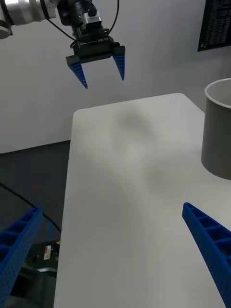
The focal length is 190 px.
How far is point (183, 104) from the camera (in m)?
0.93
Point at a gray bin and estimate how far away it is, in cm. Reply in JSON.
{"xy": [218, 130], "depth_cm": 47.0}
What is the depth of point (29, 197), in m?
1.69
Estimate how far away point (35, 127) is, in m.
2.00
